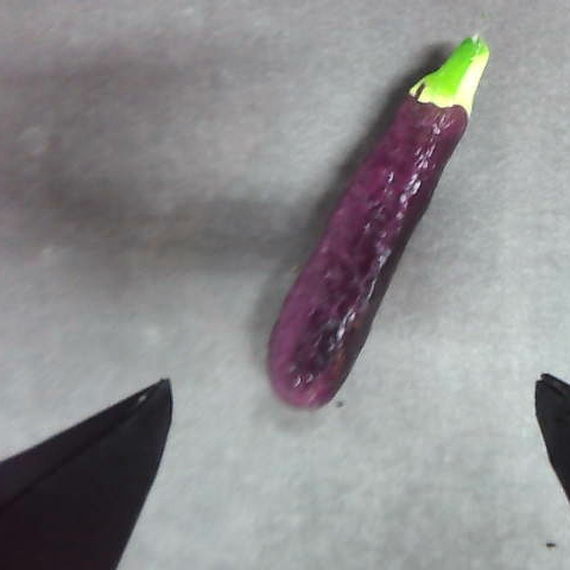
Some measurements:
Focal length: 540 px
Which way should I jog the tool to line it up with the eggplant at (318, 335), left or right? left
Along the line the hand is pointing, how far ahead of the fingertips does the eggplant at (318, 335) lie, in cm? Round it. 9 cm
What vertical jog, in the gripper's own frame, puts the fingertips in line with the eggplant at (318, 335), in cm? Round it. down 3 cm
